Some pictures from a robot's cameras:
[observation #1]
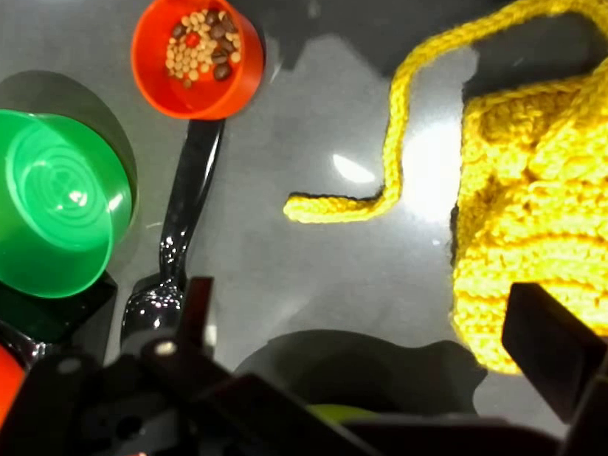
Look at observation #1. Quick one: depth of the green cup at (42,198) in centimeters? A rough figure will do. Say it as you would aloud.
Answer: Thirty-six centimetres.
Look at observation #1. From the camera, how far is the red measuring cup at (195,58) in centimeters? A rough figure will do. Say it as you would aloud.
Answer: Thirty centimetres.
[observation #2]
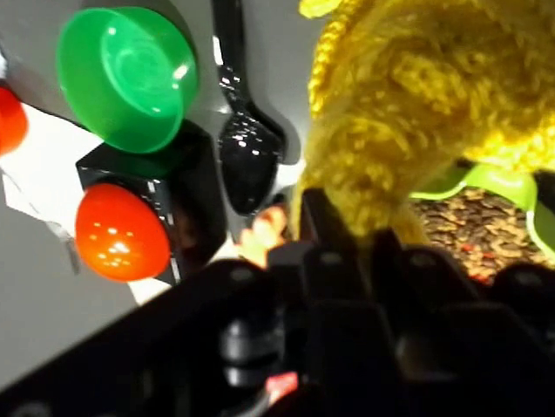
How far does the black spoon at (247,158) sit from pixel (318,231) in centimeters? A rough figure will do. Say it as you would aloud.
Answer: Thirty-six centimetres.
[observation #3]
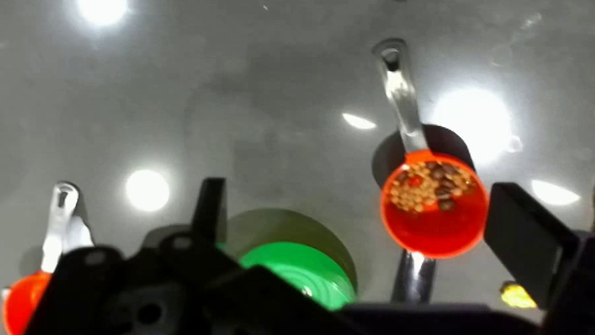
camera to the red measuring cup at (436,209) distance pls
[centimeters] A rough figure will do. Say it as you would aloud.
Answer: Thirty-three centimetres.
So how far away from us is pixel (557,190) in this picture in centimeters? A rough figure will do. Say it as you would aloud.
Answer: Thirty-two centimetres.
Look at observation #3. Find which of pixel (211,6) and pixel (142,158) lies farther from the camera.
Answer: Pixel (142,158).
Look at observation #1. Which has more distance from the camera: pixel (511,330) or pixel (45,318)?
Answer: Pixel (45,318).
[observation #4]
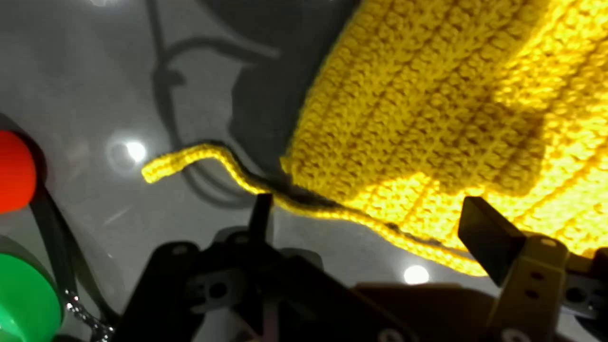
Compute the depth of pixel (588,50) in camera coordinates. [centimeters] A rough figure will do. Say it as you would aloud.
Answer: Sixteen centimetres.
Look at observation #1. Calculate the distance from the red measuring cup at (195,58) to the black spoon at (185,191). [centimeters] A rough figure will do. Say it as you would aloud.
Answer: Eight centimetres.
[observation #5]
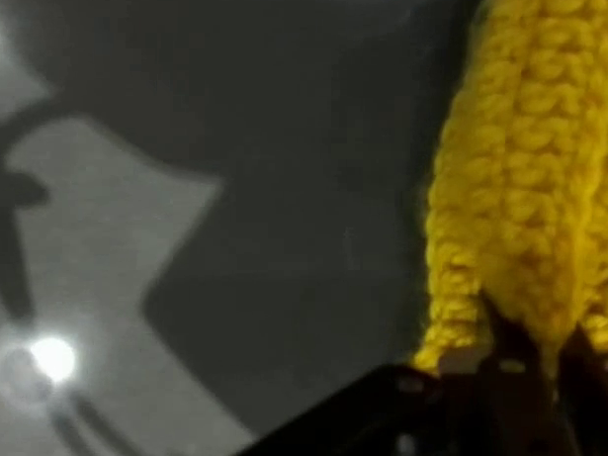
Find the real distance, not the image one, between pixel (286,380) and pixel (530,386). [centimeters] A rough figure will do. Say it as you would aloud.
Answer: Ten centimetres.
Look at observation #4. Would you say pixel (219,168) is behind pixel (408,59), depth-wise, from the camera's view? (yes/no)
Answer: Yes.
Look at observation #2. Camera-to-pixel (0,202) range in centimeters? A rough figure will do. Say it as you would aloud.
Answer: Seventy-three centimetres.
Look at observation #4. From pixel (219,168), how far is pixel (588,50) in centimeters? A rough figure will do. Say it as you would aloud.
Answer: Twenty-one centimetres.
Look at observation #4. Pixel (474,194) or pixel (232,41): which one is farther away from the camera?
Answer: Pixel (232,41).
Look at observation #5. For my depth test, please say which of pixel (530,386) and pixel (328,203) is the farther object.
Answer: Pixel (328,203).
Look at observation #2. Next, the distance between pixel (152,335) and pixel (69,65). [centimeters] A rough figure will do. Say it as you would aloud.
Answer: Forty-six centimetres.
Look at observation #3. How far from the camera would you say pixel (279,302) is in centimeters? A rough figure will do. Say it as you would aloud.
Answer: Nine centimetres.
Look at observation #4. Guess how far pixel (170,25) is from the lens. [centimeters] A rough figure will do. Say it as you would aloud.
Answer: Twenty-two centimetres.
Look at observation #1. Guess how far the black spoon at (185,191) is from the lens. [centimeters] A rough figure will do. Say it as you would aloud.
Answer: Thirty-three centimetres.
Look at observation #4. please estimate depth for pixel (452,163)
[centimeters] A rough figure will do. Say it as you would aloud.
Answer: Eighteen centimetres.
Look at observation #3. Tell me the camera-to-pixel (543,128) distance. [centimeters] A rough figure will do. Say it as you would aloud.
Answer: Thirty-one centimetres.
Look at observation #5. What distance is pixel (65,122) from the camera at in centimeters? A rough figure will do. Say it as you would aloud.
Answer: Twenty centimetres.
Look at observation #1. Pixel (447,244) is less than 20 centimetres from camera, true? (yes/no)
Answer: No.
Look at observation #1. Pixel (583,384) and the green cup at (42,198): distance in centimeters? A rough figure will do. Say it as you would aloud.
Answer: Thirty-four centimetres.
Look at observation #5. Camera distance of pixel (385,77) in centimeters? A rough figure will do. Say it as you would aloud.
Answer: Eighteen centimetres.
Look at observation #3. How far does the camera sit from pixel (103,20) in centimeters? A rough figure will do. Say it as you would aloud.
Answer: Thirty-four centimetres.
